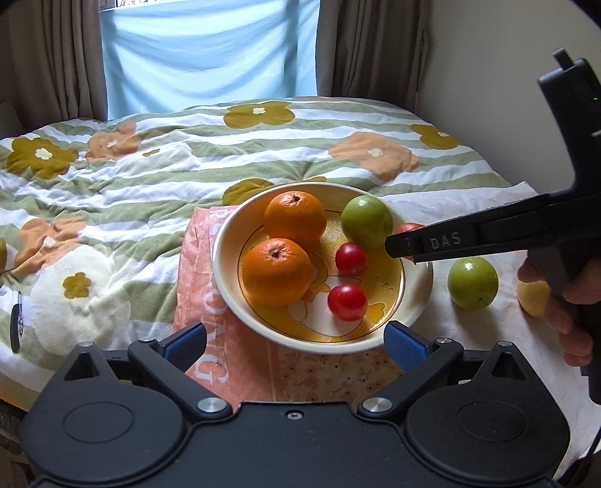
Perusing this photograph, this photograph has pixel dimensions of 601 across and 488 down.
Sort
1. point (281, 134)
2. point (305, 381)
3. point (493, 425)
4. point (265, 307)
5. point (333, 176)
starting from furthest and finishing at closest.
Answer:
point (281, 134)
point (333, 176)
point (265, 307)
point (305, 381)
point (493, 425)

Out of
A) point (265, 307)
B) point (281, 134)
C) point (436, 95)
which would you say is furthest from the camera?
point (436, 95)

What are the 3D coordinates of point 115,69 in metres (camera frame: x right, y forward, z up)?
(-0.911, 0.948, 0.976)

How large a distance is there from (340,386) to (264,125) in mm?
902

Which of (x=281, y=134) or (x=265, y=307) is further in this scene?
(x=281, y=134)

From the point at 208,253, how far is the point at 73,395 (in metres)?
0.223

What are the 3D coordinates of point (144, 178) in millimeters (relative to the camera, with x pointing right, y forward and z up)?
(-439, 708, 242)

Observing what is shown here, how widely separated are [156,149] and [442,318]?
92.1 centimetres

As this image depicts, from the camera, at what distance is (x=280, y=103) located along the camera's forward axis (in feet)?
3.323

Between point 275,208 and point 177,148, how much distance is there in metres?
0.702

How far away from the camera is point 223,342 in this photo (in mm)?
218

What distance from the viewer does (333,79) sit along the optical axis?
1.253 meters

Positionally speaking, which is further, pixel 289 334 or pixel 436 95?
pixel 436 95

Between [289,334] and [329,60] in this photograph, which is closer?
[289,334]

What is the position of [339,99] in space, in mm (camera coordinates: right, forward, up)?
(208, 1143, 754)

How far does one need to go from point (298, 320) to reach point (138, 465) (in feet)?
0.649

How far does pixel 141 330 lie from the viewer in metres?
0.431

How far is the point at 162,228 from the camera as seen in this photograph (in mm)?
581

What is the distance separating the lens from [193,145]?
79.6 centimetres

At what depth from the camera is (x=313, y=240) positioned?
26.8 centimetres

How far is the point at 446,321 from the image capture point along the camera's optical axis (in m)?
0.237

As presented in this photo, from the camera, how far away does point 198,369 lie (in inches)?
7.65

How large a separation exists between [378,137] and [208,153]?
0.570 meters
